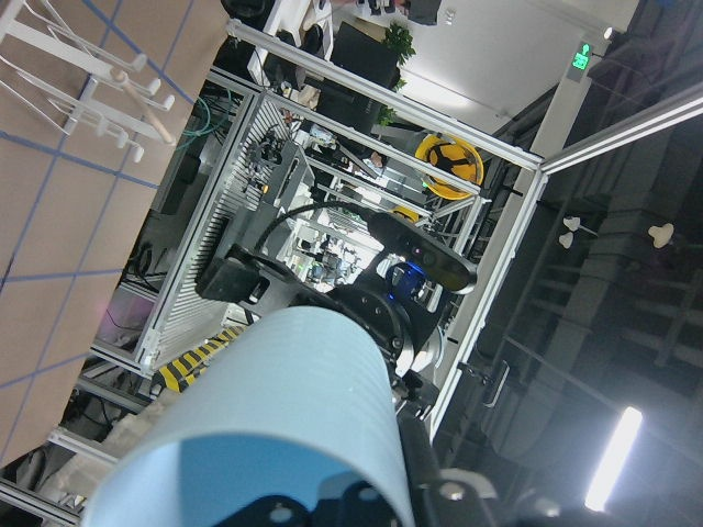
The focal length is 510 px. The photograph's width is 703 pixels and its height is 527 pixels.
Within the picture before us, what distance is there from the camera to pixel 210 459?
0.172 m

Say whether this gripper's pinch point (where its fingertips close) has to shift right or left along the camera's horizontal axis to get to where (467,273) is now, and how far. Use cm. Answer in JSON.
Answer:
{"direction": "right", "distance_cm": 6.7}

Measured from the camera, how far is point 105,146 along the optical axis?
1.013 m

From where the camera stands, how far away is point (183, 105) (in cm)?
127.7

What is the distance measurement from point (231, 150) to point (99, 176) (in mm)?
910

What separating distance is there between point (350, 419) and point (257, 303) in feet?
0.673

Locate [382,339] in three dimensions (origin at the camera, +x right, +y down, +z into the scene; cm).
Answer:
(1.9, 5.1, 34.7)

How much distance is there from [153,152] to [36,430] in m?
0.755

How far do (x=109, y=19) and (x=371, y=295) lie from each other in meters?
0.788

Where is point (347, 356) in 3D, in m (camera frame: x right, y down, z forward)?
(-0.002, 0.029, 0.164)

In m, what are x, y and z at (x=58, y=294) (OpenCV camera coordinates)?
(-0.633, 0.063, 1.089)

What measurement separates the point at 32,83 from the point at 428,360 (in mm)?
714

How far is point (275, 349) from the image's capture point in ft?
0.508

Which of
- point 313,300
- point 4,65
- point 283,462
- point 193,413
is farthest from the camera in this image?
point 4,65

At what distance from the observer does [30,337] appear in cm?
105.3

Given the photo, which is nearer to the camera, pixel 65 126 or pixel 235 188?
pixel 65 126

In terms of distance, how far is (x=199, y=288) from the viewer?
0.953ft

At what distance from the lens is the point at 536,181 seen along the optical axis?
1.409 m

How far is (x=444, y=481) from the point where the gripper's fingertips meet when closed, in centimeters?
4.6

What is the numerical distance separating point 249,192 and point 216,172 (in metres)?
0.392

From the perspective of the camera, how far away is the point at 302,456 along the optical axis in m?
0.182

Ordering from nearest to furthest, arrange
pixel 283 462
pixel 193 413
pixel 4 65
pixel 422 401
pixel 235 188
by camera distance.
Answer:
pixel 193 413 → pixel 283 462 → pixel 422 401 → pixel 4 65 → pixel 235 188

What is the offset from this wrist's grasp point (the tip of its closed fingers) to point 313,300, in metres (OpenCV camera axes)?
(-0.039, -0.035, 0.173)

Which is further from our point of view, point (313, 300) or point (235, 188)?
point (235, 188)

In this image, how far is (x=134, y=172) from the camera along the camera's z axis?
118.0 cm

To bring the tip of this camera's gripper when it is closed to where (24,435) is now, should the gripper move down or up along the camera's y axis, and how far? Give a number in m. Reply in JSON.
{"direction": "down", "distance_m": 0.349}
